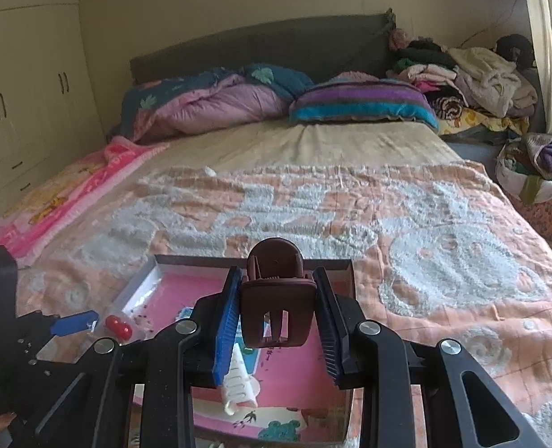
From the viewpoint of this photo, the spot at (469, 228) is 15.3 inches away.
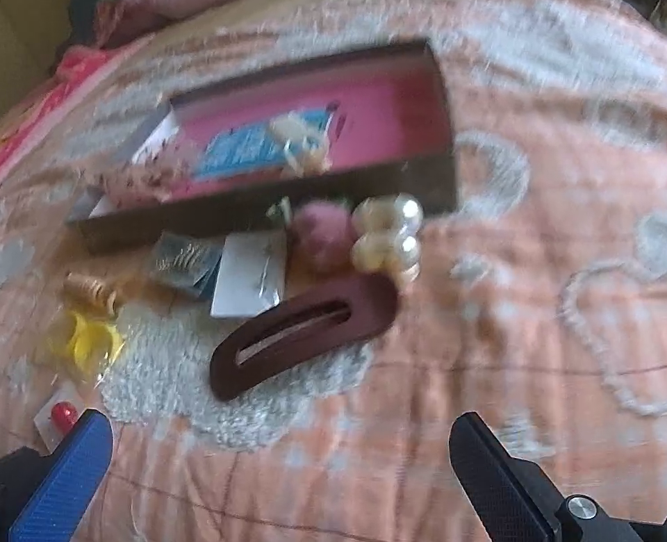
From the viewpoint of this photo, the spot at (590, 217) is 8.6 inches away.
